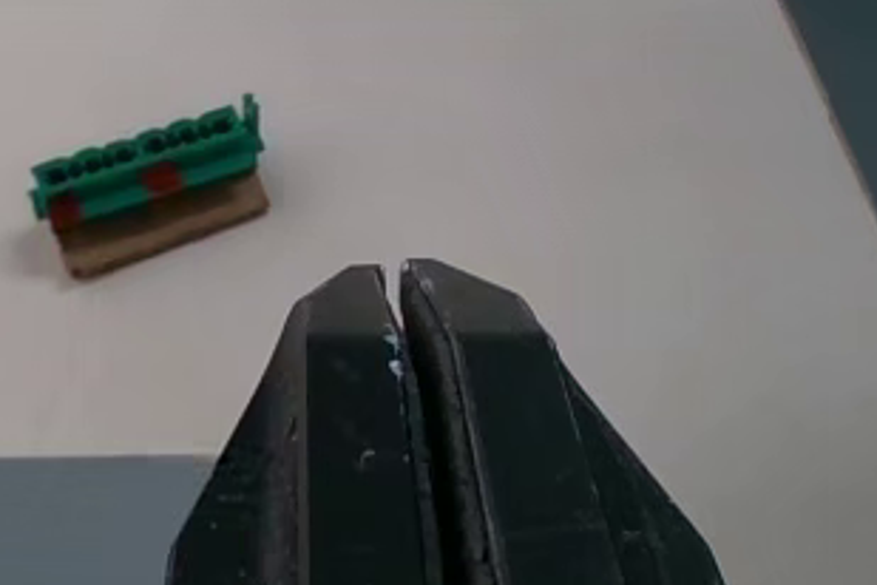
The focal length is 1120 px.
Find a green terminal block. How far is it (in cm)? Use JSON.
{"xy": [211, 149], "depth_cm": 21.2}
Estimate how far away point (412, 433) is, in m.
0.069
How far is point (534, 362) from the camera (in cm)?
7.4
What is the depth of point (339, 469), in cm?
6.5
